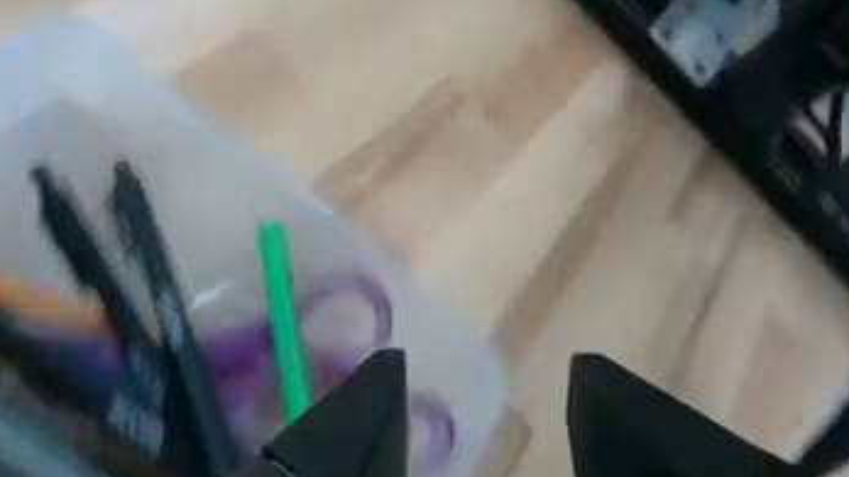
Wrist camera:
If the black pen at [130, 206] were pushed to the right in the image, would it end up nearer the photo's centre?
yes
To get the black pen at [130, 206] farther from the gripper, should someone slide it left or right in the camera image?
left
